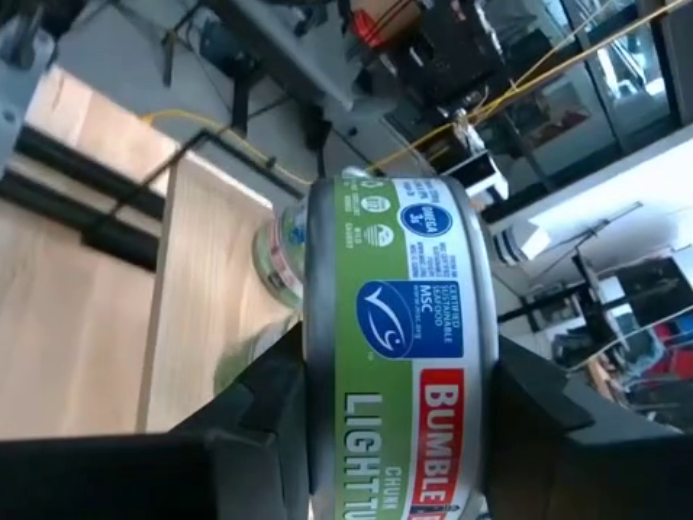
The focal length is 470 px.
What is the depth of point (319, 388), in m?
0.08
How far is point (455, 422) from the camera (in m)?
0.08
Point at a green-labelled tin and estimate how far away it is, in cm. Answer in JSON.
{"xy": [397, 293], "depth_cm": 8.5}
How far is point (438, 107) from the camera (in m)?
2.20
